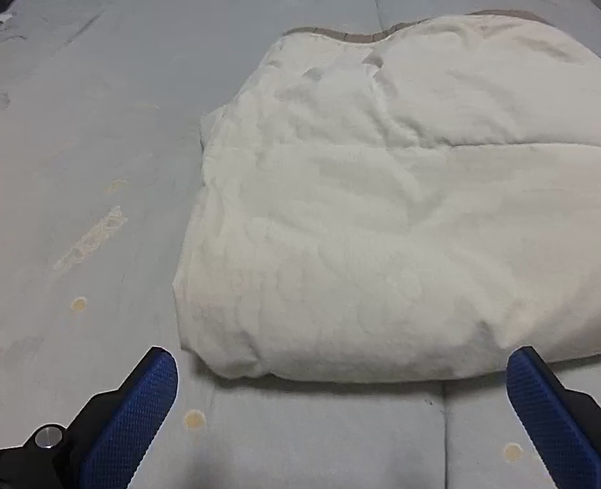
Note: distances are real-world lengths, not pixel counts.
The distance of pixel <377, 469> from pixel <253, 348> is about 88 millimetres.
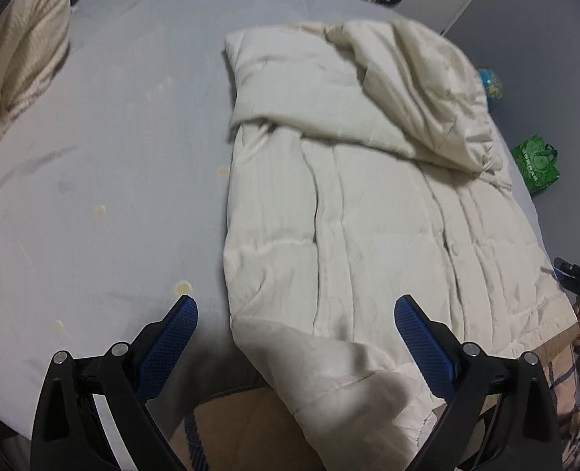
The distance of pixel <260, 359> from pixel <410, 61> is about 344 millimetres.
